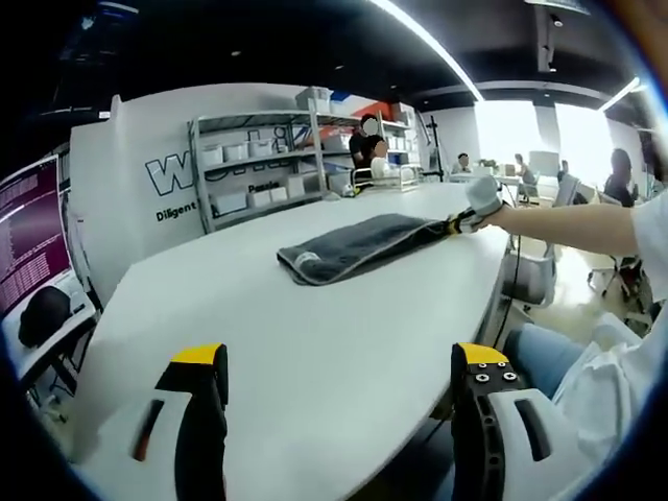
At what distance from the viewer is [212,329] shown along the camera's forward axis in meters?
0.272

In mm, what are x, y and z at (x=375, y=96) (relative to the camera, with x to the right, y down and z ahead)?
(837, -3462, 4067)

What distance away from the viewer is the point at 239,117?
2.031 metres

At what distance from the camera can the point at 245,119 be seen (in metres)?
2.162

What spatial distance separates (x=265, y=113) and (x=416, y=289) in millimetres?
2684

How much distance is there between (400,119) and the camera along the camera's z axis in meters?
4.610

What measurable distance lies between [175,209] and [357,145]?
7.951 ft

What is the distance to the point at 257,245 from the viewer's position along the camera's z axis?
2.148 ft

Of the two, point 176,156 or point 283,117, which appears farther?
point 283,117

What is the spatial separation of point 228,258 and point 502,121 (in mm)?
6385

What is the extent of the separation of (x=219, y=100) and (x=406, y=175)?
8.784 feet

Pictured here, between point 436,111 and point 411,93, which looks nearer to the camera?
point 411,93

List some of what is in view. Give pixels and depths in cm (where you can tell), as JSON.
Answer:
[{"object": "grey towel", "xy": [351, 245], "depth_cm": 44.2}, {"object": "white table", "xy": [261, 344], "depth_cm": 23.9}, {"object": "monitor", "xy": [30, 239]}]

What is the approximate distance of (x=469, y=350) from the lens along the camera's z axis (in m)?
0.089

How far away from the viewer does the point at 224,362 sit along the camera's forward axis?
0.095 meters

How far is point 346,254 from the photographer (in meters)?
0.408

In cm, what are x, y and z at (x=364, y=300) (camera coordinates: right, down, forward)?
(3.8, 7.1, 30.5)

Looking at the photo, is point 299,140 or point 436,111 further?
point 436,111
